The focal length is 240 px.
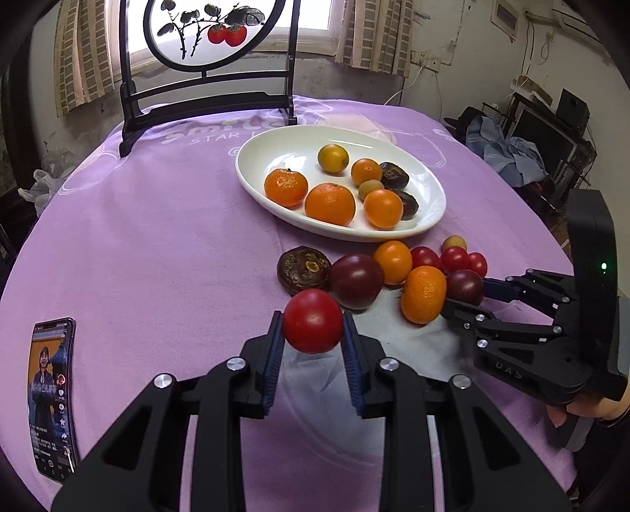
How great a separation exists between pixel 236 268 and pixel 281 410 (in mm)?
117

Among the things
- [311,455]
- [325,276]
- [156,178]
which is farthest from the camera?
[156,178]

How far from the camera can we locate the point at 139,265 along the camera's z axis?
0.183 metres

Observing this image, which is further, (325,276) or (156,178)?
(156,178)

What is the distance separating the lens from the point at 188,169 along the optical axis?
0.936ft

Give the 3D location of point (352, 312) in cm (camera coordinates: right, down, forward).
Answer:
(3.1, 4.0, 18.1)

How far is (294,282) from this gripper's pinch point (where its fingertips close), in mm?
47

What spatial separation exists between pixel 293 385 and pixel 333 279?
7.8cm

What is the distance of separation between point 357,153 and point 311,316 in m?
0.309

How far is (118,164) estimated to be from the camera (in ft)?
0.983

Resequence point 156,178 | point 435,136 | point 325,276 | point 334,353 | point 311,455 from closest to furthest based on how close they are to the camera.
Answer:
point 311,455
point 334,353
point 325,276
point 156,178
point 435,136

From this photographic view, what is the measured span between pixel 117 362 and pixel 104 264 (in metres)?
0.107

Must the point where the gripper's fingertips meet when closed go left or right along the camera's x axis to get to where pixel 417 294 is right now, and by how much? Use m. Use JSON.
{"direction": "right", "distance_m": 0.076}

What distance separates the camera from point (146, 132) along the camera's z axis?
394mm

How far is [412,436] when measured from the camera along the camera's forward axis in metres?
0.044

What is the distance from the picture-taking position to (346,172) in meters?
0.303

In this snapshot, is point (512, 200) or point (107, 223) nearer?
point (107, 223)

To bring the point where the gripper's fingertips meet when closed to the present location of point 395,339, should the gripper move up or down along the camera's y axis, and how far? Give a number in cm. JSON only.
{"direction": "down", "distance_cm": 2.6}

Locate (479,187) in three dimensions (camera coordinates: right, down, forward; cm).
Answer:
(29.9, -12.8, 34.2)

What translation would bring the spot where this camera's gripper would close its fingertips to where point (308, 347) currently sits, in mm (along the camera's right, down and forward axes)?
(-1, 5, -27)

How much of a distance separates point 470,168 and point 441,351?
0.398m

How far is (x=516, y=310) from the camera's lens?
0.191 m

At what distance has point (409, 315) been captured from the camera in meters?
0.166

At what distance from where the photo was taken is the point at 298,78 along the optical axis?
2.822 feet

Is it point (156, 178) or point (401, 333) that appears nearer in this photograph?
point (401, 333)

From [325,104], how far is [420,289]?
1.727 feet

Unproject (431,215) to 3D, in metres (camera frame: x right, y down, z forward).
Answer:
(0.130, -0.047, 0.236)
